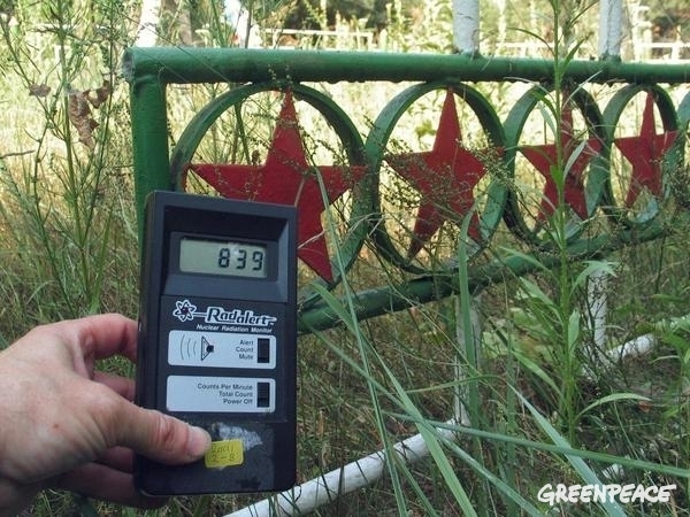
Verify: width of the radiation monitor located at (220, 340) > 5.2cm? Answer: yes
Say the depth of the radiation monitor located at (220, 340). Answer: 67.0cm
